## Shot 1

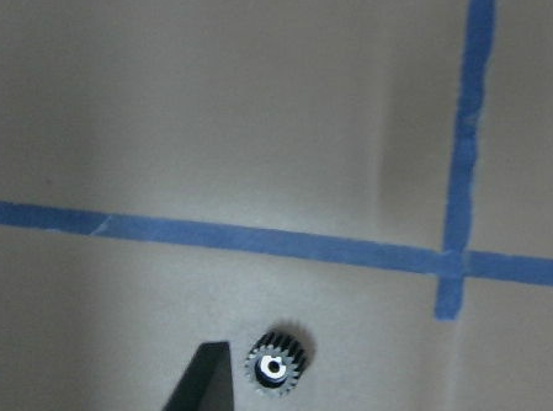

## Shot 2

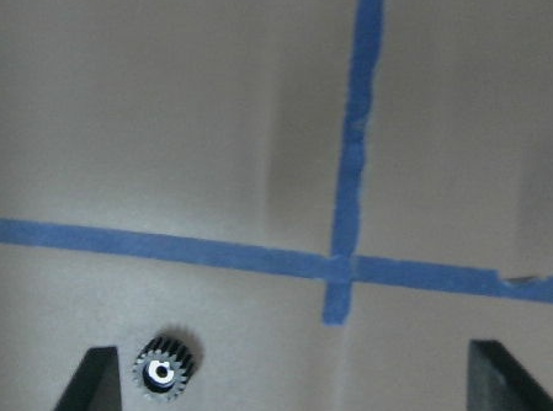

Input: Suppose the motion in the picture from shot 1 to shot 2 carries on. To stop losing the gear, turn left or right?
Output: left
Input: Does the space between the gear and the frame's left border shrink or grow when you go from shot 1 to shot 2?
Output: shrink
